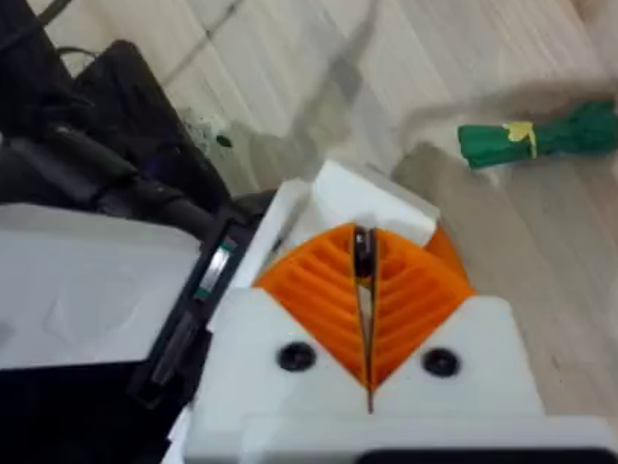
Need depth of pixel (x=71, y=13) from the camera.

17.8 inches

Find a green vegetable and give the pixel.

(x=541, y=138)

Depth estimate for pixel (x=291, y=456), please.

3.6 inches

